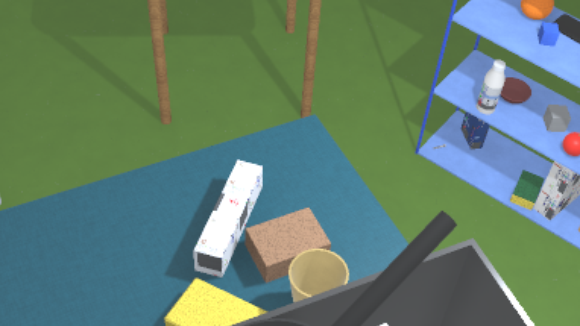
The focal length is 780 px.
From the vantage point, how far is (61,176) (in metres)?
2.044

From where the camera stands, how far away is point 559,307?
1.835 m

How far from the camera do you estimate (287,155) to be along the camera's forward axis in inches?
49.26

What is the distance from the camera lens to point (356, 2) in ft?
8.559

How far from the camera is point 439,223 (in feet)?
2.434

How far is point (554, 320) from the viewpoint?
180.8cm
